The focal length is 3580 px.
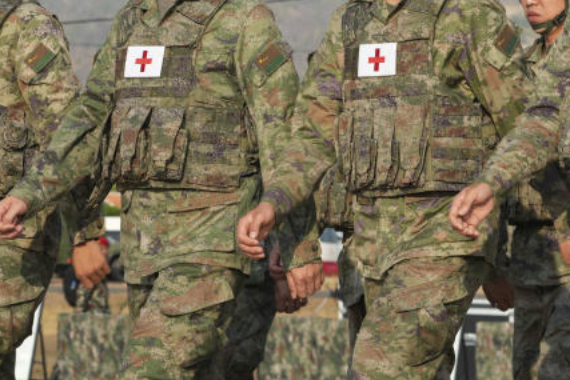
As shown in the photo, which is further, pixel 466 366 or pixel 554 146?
pixel 466 366

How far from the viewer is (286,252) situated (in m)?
16.2

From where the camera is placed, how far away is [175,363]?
15.5 m

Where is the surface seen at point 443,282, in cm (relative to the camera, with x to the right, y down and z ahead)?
(67, 39, 1505)

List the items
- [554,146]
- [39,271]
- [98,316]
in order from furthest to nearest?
1. [98,316]
2. [39,271]
3. [554,146]

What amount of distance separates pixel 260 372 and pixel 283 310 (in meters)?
22.9

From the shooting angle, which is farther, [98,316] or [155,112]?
[98,316]

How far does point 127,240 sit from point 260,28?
1148 millimetres

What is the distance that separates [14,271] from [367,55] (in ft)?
7.97

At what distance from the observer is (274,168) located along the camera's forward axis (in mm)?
15852

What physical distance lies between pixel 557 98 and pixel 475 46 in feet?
2.67

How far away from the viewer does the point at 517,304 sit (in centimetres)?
1962

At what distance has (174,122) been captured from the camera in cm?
1616

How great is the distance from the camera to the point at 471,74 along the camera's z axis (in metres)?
15.6

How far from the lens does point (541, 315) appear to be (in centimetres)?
1943

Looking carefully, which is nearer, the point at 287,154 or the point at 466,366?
the point at 287,154

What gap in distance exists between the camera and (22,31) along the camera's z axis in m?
17.9

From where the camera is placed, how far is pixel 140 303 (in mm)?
16302

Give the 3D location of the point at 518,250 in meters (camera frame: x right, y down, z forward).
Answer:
(1.26, 0.32, 19.31)

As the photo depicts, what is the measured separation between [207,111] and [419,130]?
127cm

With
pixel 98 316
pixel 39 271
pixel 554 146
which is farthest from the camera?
pixel 98 316

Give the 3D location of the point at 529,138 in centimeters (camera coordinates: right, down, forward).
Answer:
(98, -21, 1442)

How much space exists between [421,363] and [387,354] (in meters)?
0.21
